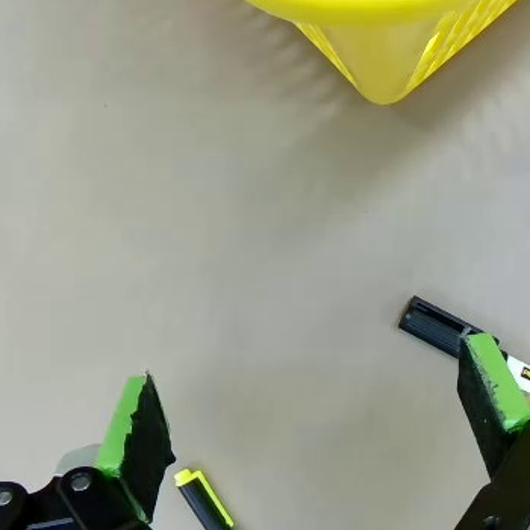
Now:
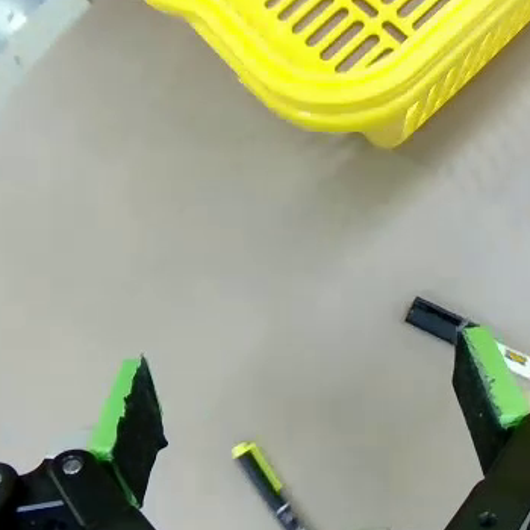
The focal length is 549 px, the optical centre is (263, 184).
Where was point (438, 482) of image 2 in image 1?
[429, 517]
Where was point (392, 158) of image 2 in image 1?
[390, 117]
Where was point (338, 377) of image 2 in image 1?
[311, 389]
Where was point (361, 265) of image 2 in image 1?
[345, 250]
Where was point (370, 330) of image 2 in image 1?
[354, 332]
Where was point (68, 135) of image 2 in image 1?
[0, 80]
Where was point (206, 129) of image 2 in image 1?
[160, 74]
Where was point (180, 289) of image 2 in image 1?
[120, 270]
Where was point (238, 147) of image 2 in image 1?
[198, 97]
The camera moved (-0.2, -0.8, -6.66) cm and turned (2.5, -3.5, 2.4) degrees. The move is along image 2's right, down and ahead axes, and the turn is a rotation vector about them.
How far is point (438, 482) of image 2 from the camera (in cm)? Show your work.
In image 1: (429, 517)
Lens distortion: too large to triangulate
Depth ~ 27.4 cm
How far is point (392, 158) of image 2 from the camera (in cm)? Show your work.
In image 1: (390, 117)
Lens distortion: small
Without the rotation = (390, 117) rotated by (-2.5, 3.5, -2.4) degrees = (423, 134)
Shift in x = 423 - 392 = 31 px
Pixels from centre = 423 - 263 = 160 px
Depth = (focal length * move right - pixels from centre * move ahead) / shift = (549 * (-0.2) - 160 * (-6.66)) / 31 = (-109.8 - (-1065.6)) / 31 = 955.8 / 31 = 30.8 cm
